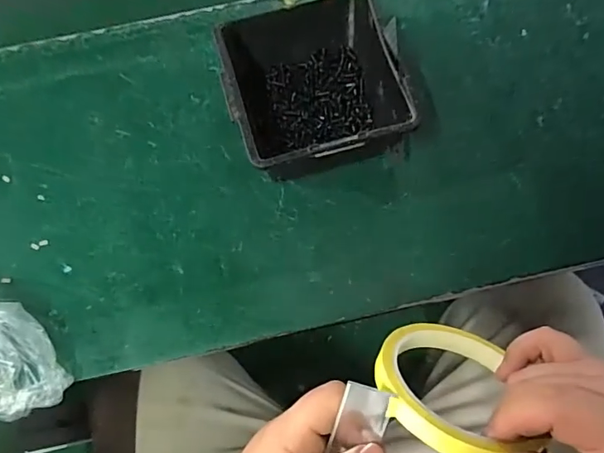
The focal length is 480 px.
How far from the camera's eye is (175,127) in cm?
40.2

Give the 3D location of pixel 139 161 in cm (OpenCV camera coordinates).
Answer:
(-12.9, -4.9, 39.3)

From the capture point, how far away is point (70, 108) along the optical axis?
41.1cm

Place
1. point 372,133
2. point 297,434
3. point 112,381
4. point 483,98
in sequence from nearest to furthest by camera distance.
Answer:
point 297,434 < point 372,133 < point 483,98 < point 112,381

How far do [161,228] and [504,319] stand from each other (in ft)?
1.298

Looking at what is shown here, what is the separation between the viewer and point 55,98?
416 millimetres

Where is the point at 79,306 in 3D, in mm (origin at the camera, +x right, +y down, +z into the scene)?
(-165, 61, 353)

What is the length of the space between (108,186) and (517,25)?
36.4 centimetres

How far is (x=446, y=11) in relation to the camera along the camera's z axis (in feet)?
1.427

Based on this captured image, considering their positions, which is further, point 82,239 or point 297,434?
point 82,239

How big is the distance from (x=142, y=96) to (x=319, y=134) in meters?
0.147

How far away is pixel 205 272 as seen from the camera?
0.361 meters

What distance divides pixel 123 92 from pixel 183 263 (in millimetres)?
153

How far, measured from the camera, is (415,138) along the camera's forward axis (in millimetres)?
395

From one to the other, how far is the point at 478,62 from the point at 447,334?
24.8 cm

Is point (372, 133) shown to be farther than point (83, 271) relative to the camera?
No

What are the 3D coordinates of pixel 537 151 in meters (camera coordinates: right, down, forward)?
(0.188, -0.057, 0.397)

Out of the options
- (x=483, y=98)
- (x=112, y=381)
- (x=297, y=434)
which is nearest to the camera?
(x=297, y=434)

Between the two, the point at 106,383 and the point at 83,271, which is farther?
the point at 106,383

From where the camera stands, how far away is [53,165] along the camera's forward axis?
392mm

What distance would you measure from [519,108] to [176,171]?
27.9cm

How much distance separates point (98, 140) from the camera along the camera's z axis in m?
0.400

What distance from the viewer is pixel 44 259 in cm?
36.5
